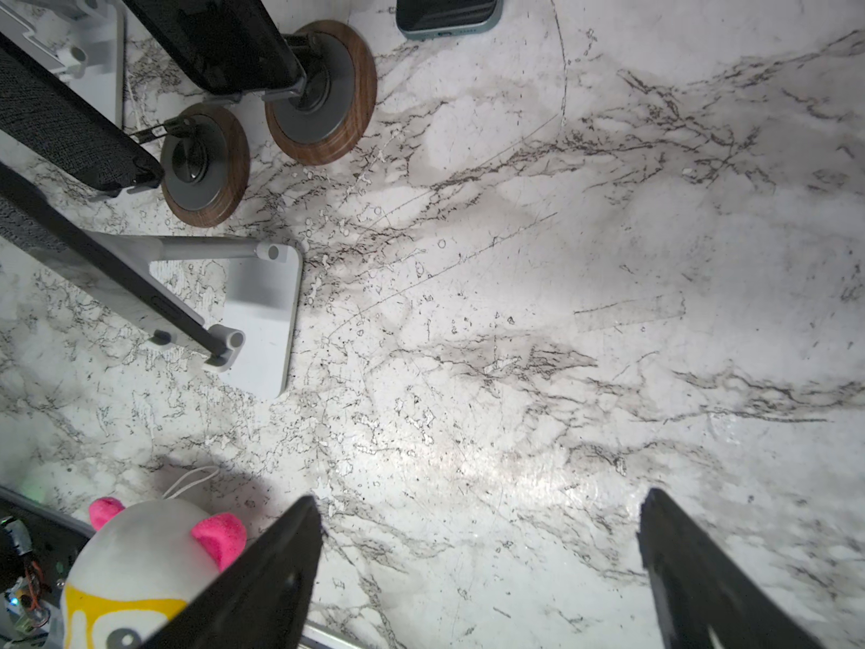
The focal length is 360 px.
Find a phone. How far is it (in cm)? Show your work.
Location: (430, 25)
Edges: (396, 20), (498, 20)
Size in the image = 498 − 396 = 102 px
Real size ≈ 6.8 cm
Distance from the camera = focal length × real size / size in the image = 360 × 6.8 / 102 = 24.0 cm
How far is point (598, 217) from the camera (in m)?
0.209
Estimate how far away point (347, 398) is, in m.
0.263
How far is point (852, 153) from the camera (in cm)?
17.4
